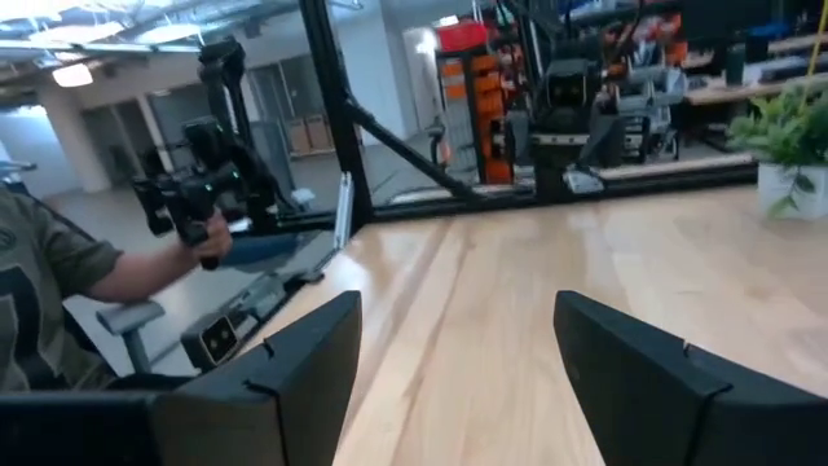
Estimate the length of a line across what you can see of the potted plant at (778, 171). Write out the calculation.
Real size ≈ 14.0 cm
Opposite edges: (778, 96), (778, 216)
Size in pixels = 216 - 96 = 120 px
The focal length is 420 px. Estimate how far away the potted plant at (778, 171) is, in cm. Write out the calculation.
Depth = focal length × real size / size in pixels = 420 × 14.0 / 120 = 49.0 cm
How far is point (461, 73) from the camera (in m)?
2.51
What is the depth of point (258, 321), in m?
0.53
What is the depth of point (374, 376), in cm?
38.5
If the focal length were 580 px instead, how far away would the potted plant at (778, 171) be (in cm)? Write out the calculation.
Depth = focal length × real size / size in pixels = 580 × 14.0 / 120 = 67.7 cm
